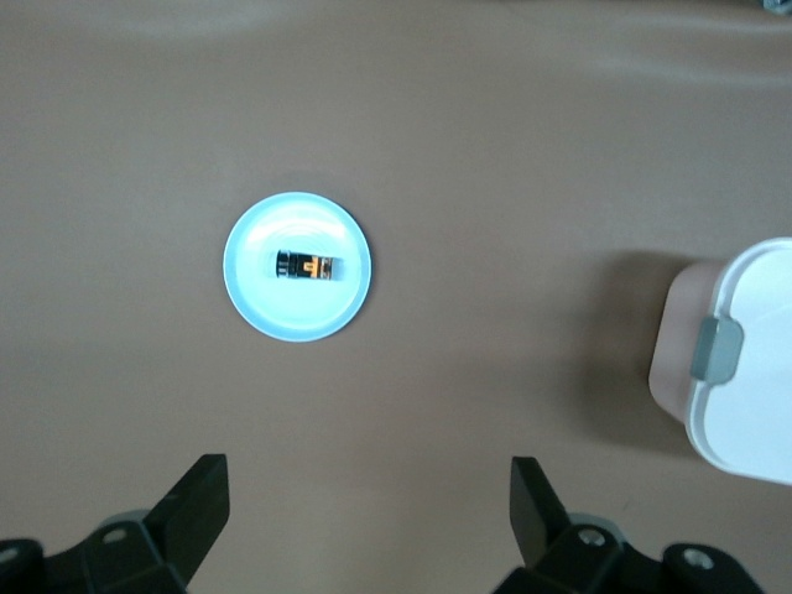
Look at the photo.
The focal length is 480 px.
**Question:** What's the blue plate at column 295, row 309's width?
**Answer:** About 18.2 cm.

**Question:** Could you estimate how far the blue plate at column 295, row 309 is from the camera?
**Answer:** About 60.8 cm.

